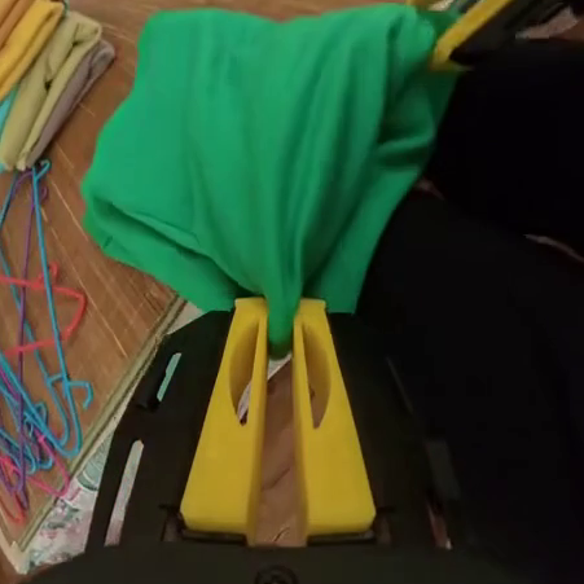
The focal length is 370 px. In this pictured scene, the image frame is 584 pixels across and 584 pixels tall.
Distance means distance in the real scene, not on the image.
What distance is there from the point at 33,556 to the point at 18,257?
48.2 centimetres

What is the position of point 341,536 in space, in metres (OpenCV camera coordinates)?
(0.009, 0.046, 0.060)

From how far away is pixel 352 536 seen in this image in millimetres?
60

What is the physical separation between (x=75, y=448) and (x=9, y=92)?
487 mm

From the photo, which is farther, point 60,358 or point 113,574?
point 60,358

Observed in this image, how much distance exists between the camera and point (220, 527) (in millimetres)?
60

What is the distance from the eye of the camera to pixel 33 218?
0.461 meters

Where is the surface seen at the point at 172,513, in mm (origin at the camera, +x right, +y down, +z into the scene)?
(-23, 43, 61)

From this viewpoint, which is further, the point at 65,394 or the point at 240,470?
the point at 65,394

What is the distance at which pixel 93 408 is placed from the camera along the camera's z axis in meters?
0.351

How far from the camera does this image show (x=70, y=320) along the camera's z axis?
1.257ft

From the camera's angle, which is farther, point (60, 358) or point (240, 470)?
point (60, 358)

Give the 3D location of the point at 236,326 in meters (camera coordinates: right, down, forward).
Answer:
(-0.016, 0.010, 0.107)

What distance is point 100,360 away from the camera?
35.6cm

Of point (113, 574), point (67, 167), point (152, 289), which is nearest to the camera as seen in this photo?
point (113, 574)

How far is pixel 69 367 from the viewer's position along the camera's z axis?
1.233 ft

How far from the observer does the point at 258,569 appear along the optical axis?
0.047m

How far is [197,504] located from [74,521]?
51.8cm

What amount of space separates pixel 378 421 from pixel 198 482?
1.64 inches

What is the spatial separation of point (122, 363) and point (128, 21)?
1.774ft

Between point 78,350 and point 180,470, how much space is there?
37.8 centimetres

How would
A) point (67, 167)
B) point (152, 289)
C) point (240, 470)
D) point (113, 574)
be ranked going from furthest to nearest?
point (67, 167) → point (152, 289) → point (240, 470) → point (113, 574)

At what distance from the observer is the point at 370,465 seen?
70 mm
